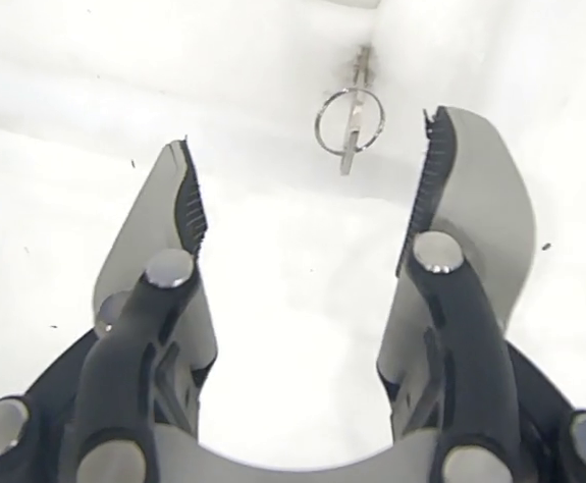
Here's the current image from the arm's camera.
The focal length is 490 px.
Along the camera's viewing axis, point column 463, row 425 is 70 mm out.
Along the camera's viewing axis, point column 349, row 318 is 237 mm out.
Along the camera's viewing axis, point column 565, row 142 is 174 mm out.
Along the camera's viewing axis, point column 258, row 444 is 298 mm out.
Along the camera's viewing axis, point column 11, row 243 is 244 mm out.
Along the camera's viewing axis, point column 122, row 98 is 187 mm out.
